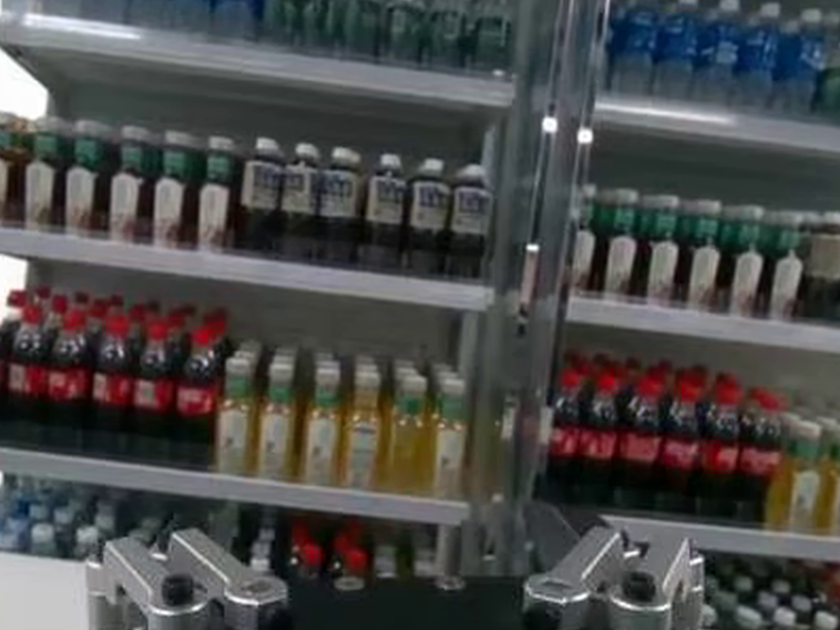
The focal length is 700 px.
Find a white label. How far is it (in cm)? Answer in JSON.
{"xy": [123, 199], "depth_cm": 115.9}
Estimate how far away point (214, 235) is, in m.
1.17
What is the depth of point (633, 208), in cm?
120.3
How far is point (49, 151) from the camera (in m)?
1.16
